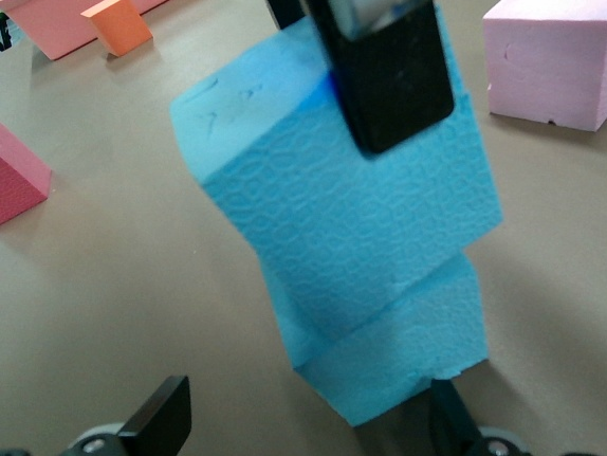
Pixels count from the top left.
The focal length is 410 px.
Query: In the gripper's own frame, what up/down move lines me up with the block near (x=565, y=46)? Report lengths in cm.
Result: Move 15.1 cm up.
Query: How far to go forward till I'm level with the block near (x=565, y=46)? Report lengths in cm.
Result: The block near (x=565, y=46): 5.5 cm.
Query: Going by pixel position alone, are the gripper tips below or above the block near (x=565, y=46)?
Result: In the picture, the gripper tips are below the block near (x=565, y=46).
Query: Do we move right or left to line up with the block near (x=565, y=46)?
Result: My answer: right.
